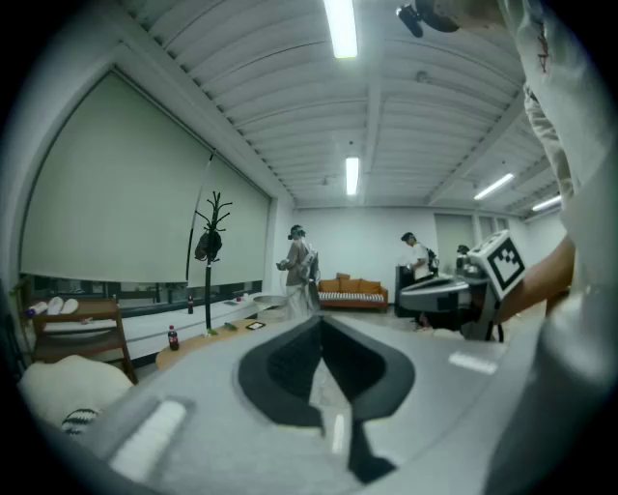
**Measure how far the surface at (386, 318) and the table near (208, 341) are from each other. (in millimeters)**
Roughly 2833 mm

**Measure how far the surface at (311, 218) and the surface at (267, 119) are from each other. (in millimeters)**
Roughly 2694 mm

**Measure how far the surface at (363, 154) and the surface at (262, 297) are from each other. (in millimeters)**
Roughly 2956 mm

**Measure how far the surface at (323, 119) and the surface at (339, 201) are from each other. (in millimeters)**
Roughly 2355 mm

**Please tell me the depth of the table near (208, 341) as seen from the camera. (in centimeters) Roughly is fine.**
Roughly 78 cm

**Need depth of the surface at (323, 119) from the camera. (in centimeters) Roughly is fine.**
Roughly 158 cm

